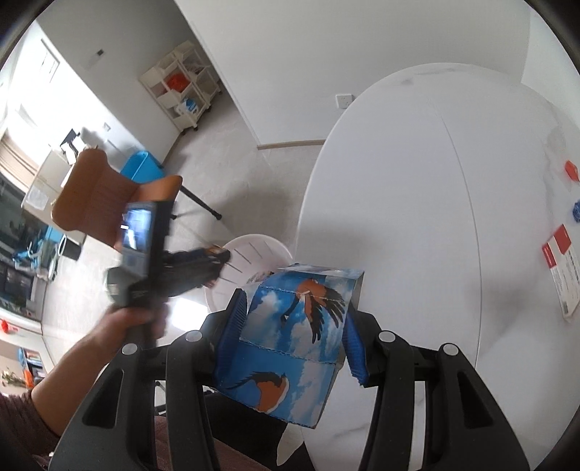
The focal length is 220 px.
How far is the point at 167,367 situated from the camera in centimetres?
5.5

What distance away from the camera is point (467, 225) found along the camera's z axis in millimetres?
227

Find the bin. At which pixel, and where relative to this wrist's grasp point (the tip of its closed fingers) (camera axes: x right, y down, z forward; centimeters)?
(253,254), offset (-10.4, 0.9, 50.2)

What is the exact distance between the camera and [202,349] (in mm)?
69

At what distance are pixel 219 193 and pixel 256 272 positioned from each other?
899 millimetres

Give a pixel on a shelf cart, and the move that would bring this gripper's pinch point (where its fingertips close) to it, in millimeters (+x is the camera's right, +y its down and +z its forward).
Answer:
[181, 83], offset (-1018, -1480, 1414)

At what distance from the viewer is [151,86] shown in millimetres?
1391

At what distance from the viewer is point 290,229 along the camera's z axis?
3.809ft

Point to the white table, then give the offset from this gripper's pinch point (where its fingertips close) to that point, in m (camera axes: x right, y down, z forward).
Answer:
(417, 203), offset (0.167, -0.083, 0.131)

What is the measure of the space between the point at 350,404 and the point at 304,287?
191 mm

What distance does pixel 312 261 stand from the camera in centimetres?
27.2

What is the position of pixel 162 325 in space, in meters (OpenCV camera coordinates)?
(-0.135, 0.093, 0.197)

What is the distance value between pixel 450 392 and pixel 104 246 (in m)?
2.570

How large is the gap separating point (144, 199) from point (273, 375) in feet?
3.830

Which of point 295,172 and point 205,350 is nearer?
point 205,350

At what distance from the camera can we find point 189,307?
1.153m

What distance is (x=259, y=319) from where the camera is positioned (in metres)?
0.097

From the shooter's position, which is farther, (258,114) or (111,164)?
(111,164)

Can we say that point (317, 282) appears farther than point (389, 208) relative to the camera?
No

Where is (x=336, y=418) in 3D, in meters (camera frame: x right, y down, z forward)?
(0.052, 0.201, 0.186)
